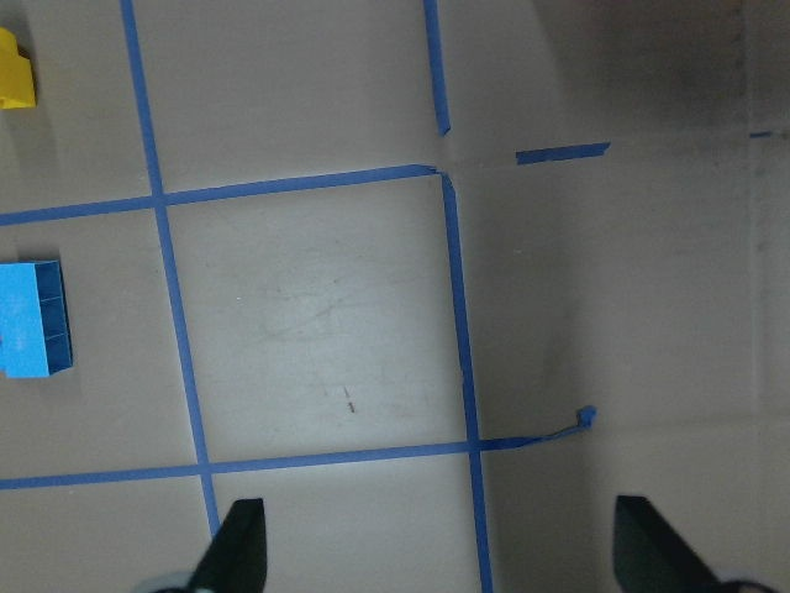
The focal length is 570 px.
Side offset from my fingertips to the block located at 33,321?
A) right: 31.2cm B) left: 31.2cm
B

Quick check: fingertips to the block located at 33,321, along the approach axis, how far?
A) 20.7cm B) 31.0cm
B

